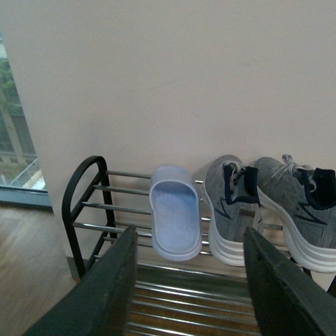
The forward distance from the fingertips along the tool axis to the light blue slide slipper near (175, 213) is 0.315 metres.
